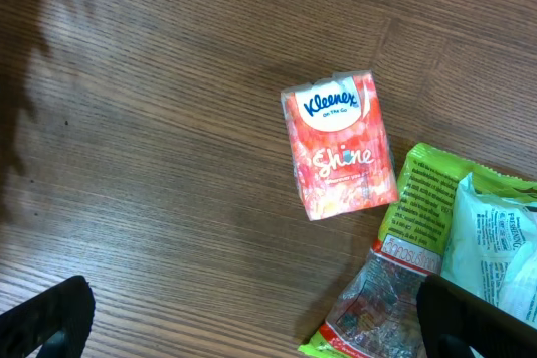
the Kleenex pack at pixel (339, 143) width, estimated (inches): 2.0
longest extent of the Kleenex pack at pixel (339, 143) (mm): 74
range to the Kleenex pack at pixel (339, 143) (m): 0.176
